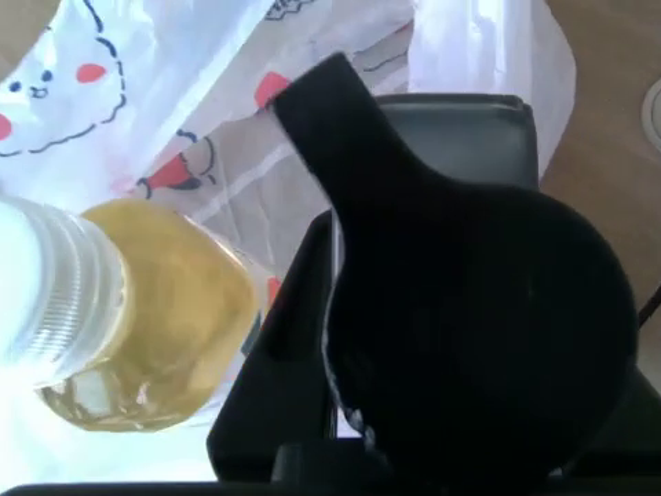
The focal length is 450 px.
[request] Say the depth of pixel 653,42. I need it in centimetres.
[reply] I'd estimate 21.9 cm.
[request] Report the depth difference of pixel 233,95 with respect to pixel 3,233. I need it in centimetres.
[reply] 14.5 cm more distance.
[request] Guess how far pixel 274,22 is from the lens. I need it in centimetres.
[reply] The camera is 22.2 cm from pixel 274,22.
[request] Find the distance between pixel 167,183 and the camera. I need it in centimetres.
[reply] It's about 24.6 cm away.
